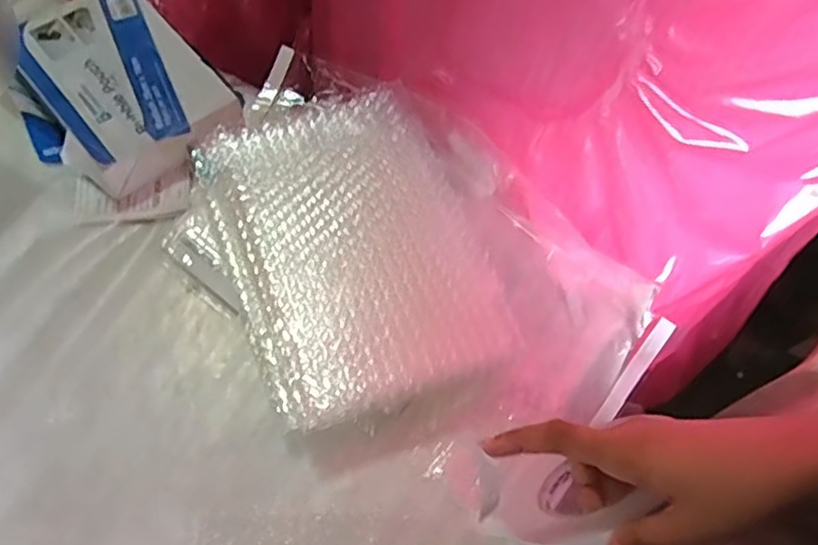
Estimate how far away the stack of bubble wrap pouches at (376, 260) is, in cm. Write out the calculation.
Edges: (299, 105), (411, 400)
Real span ≈ 28.2 cm
Span in pixels = √((411 - 299)² + (400 - 105)²) = 316 px
Focal length ≈ 660 px
Depth = focal length · real span / span in pixels = 660 · 28.2 / 316 = 58.9 cm
